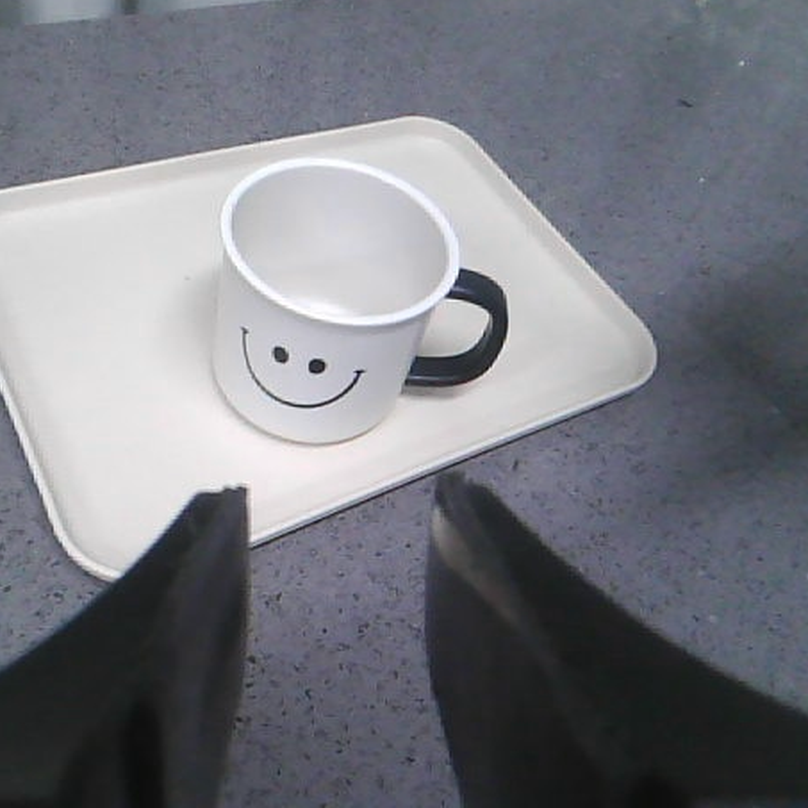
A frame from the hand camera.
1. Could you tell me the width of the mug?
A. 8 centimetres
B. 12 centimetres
B
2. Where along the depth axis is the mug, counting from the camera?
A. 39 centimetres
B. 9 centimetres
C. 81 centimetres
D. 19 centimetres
A
